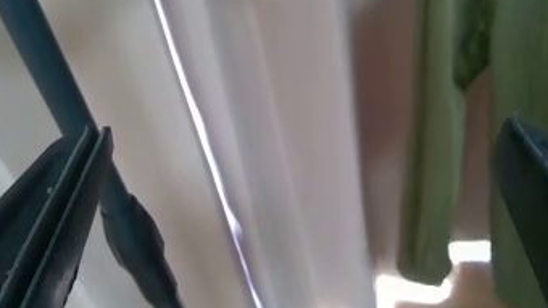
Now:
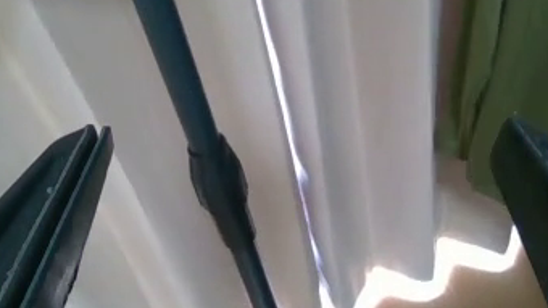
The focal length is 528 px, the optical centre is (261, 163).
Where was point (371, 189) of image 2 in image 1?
[306, 235]
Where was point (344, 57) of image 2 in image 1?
[265, 109]
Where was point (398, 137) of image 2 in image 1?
[326, 182]
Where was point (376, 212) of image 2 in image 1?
[313, 256]
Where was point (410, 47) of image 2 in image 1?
[327, 96]
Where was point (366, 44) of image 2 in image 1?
[285, 96]
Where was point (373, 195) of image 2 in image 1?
[308, 241]
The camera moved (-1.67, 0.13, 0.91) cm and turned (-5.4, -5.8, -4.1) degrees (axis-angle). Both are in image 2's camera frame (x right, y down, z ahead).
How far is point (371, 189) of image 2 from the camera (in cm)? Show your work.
Same point in image 1: (306, 235)
Lens distortion: small
With the camera's turn undone = (306, 235) rotated by (5.4, 5.8, 4.1) degrees = (356, 190)
Disparity in x = 356 - 371 = -15 px
Pixels from centre = 356 - 261 = 95 px
Depth = (focal length * move right - pixels from centre * move ahead) / disparity = (528 * (-1.67) - 95 * 0.91) / (-15) = (-881.76 - 86.45) / (-15) = -968.21 / (-15) = 64.5 cm
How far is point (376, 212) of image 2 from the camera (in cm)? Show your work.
Same point in image 1: (313, 256)
Lens distortion: small
With the camera's turn undone = (313, 256) rotated by (5.4, 5.8, 4.1) degrees = (362, 212)
Disparity in x = 362 - 376 = -14 px
Pixels from centre = 362 - 261 = 101 px
Depth = (focal length * move right - pixels from centre * move ahead) / disparity = (528 * (-1.67) - 101 * 0.91) / (-14) = (-881.76 - 91.91) / (-14) = -973.67 / (-14) = 69.5 cm
